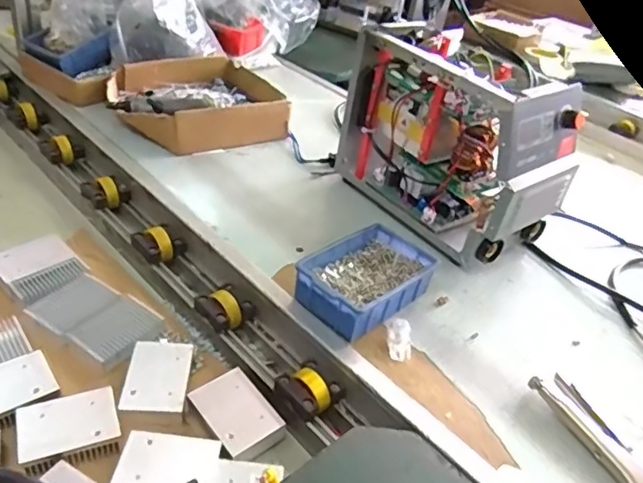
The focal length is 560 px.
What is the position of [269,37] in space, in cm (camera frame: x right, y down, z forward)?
(-11.0, -43.3, 119.7)

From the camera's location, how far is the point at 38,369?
0.574 meters

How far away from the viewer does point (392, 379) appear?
0.564 m

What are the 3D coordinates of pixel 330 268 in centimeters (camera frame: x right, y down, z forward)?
(1.0, 3.0, 63.8)

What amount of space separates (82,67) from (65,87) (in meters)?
0.061

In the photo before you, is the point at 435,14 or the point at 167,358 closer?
the point at 167,358

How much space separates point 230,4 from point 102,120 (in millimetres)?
381

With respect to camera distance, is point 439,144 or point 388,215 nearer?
point 439,144

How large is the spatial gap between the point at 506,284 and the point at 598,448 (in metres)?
0.241

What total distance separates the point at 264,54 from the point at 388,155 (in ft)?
1.788

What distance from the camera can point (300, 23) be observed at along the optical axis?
1179 millimetres

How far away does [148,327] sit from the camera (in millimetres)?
647

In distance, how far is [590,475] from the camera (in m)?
0.498

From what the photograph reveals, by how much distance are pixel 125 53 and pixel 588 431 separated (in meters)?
0.920

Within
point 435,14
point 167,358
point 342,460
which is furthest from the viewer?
point 435,14

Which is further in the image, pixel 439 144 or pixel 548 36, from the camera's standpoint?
pixel 548 36

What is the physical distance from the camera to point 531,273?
74.4 cm

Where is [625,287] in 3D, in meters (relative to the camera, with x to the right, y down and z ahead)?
(0.404, 0.061, 0.750)

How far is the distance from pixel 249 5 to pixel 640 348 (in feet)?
2.992

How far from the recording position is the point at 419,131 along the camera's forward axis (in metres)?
0.760

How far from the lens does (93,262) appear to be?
2.452 feet

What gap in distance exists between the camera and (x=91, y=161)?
3.010ft

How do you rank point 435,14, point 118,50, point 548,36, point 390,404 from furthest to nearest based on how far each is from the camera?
point 548,36, point 435,14, point 118,50, point 390,404
